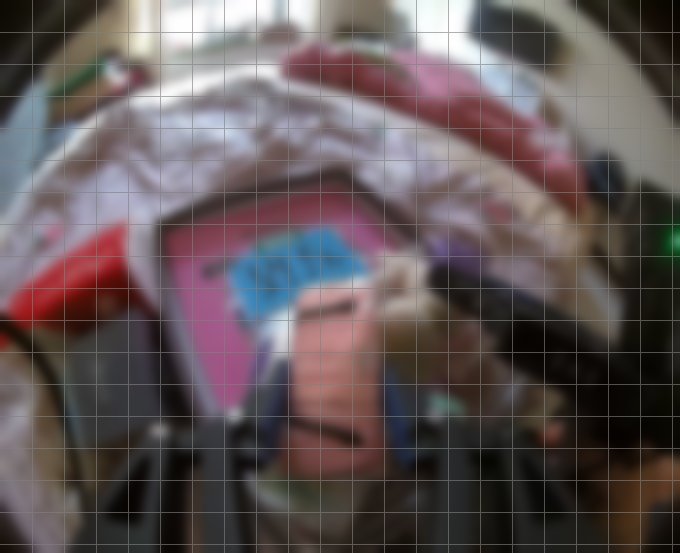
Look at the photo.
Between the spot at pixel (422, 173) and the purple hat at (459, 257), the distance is 10.0 in.
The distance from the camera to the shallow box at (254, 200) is 10.1 in.
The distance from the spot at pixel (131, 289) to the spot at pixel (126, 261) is 0.7 in.
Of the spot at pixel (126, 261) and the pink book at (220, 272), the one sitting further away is the pink book at (220, 272).
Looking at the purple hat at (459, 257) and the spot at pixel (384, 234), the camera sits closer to the purple hat at (459, 257).
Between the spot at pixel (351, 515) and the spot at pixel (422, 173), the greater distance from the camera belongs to the spot at pixel (422, 173).
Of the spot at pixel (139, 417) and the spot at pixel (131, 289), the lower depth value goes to the spot at pixel (139, 417).
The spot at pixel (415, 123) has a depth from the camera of 23.2 in.
